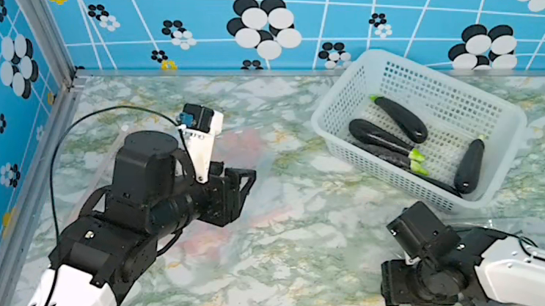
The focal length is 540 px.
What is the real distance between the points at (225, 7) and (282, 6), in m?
0.120
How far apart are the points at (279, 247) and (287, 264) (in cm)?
3.6
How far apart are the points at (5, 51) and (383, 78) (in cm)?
74.9
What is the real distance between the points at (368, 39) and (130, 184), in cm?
78.4
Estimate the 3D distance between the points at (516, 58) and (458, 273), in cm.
74.9
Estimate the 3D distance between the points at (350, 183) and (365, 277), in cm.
19.4
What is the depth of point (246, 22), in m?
1.173
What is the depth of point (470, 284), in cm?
64.2
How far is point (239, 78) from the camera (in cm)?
122.4
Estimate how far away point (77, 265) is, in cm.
50.7
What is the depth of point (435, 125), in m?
1.120
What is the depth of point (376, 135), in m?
1.066
